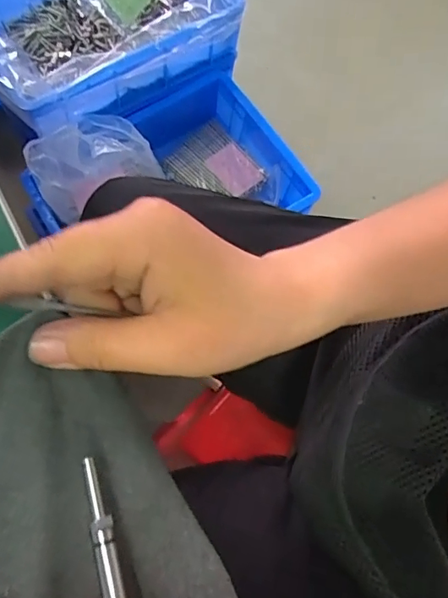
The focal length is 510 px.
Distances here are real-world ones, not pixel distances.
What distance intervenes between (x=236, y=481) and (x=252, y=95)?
120.2 cm

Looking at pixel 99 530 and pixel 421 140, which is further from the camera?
pixel 421 140

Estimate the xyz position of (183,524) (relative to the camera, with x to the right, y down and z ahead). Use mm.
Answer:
(-15, 81, 183)

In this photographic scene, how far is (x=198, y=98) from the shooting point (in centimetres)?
88.8

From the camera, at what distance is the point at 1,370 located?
187 mm

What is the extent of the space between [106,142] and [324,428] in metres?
0.506

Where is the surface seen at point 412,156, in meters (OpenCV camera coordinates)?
(0.562, -0.426, 1.553)

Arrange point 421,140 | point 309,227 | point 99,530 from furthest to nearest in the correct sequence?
1. point 421,140
2. point 309,227
3. point 99,530

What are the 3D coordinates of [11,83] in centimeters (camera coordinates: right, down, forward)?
(-29.7, -30.2, 68.9)

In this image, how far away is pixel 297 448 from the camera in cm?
41.4

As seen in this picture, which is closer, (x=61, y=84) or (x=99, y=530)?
(x=99, y=530)

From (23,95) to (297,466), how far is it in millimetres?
620

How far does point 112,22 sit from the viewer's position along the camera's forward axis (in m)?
0.812

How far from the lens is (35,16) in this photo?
2.712 ft

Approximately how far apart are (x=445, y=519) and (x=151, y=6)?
840 mm

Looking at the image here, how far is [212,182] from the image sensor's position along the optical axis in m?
0.890

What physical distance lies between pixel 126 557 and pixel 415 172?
1.633 m

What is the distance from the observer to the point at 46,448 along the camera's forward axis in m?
0.180

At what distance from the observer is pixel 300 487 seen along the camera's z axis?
355 mm

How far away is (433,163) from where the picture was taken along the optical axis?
157.8 cm

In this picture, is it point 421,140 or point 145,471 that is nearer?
point 145,471

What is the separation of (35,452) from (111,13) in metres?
0.813

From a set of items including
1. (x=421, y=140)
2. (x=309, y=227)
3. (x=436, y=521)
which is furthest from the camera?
(x=421, y=140)
